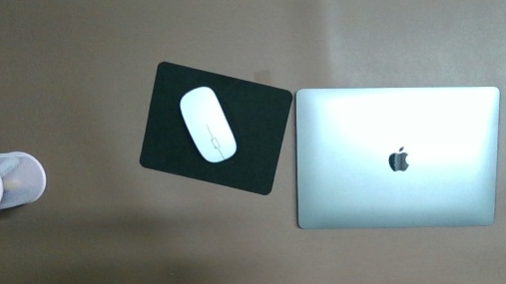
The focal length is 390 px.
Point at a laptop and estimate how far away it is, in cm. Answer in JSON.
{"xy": [391, 157], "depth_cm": 58.4}
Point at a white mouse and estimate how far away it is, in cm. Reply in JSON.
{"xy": [208, 126], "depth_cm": 56.8}
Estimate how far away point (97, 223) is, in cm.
60.8
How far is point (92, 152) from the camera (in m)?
0.594
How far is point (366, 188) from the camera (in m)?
0.590
